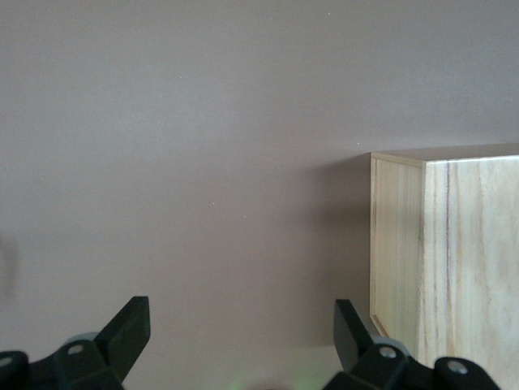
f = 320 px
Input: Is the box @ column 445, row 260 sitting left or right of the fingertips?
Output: My answer: right.
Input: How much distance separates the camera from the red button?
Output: I don't see the red button anywhere in the frame.
